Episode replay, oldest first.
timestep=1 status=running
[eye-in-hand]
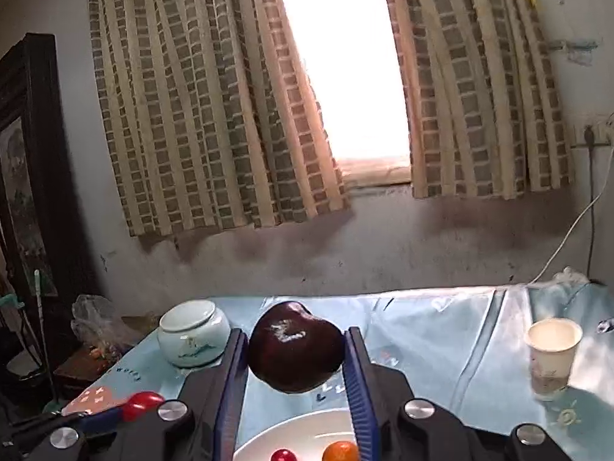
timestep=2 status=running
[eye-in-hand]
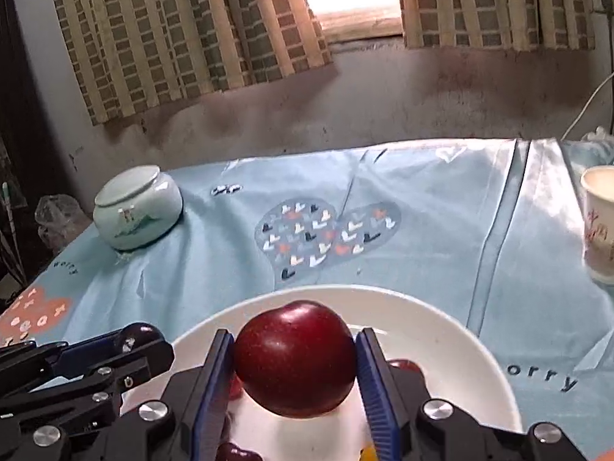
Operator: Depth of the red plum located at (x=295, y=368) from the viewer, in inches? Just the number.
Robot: 4
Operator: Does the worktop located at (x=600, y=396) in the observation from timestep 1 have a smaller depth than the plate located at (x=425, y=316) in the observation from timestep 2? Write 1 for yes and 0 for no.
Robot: 0
